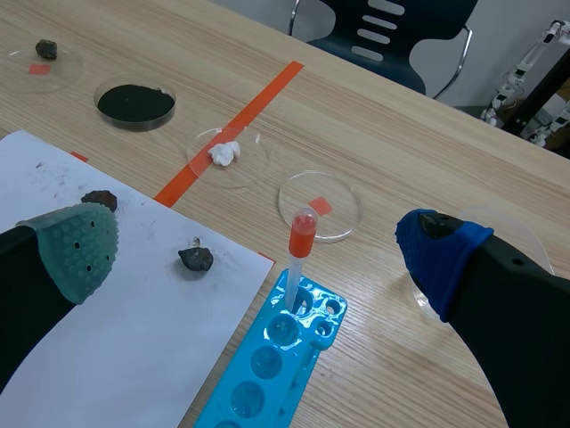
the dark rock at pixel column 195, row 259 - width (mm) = 27
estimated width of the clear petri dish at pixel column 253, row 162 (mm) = 90
